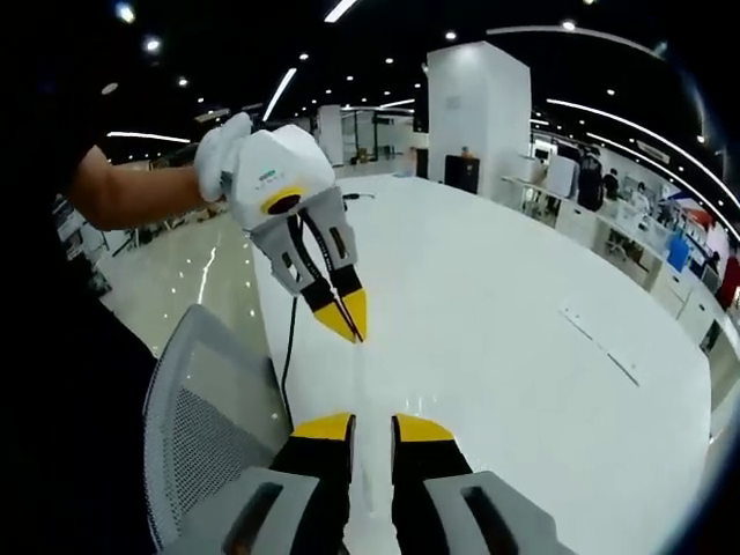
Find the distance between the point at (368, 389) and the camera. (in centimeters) 33.5 centimetres.
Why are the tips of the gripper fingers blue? They are yellow, not blue.
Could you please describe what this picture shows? The picture shows a large, bright indoor workspace with a long white table, above which a person's arm extends towards a white hand-held gripper, while another gripper's jaws appear in the foreground and people are visible in the background.
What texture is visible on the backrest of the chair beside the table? The backrest has a fine mesh texture.
